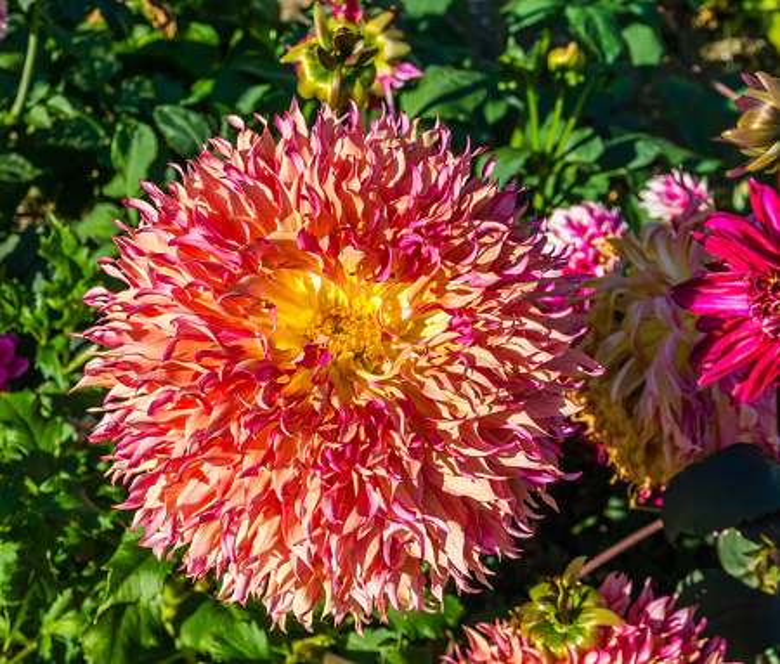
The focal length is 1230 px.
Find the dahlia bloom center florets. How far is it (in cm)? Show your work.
Pixel: (344, 330)
Edges: (305, 326), (380, 333)
Span in pixels = sqrt((380 - 305)^2 + (333 - 326)^2) = 75 px
Actual span: about 2.8 cm
Distance from the camera = focal length * actual span / span in pixels = 1230 * 2.8 / 75 = 45.9 cm
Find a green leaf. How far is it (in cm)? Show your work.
Pixel: (134, 574)
Edges: (101, 612), (143, 533)
Span in pixels = sqrt((143 - 101)^2 + (612 - 533)^2) = 89 px
Actual span: about 3.4 cm
Distance from the camera = focal length * actual span / span in pixels = 1230 * 3.4 / 89 = 47.0 cm
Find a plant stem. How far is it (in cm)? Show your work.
Pixel: (621, 546)
Edges: (579, 574), (663, 522)
Span in pixels = sqrt((663 - 579)^2 + (574 - 522)^2) = 99 px
Actual span: about 4.3 cm
Distance from the camera = focal length * actual span / span in pixels = 1230 * 4.3 / 99 = 53.4 cm
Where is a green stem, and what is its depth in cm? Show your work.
Pixel: (574, 117)
Edges: (557, 156), (597, 71)
Span in pixels = sqrt((597 - 557)^2 + (156 - 71)^2) = 94 px
Actual span: about 4.8 cm
Distance from the camera = focal length * actual span / span in pixels = 1230 * 4.8 / 94 = 62.8 cm
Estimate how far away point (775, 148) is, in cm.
44.9
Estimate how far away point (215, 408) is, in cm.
40.2
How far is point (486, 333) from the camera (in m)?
0.420
